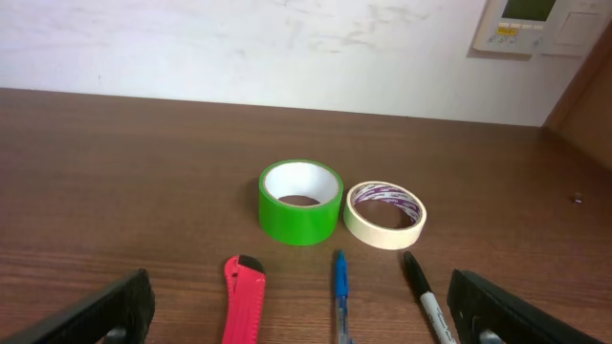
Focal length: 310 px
Suppose you drive the end effector forward by 4.9 in. Would you still come up short of the green tape roll? Return JSON. Answer: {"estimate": true}
How far in front of the tool tip does the blue pen sit along the gripper's pointing direction, ignoring sideways offset in inches? A rough figure will do. Return JSON. Answer: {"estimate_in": 6}
Is the marker at 417,280 beyond where the jaws end up after a 3 in advance along their pointing direction? Return JSON. Answer: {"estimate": true}
Figure out whether the marker at 417,280 lies left or right of the hand. Return JSON. Answer: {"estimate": "right"}
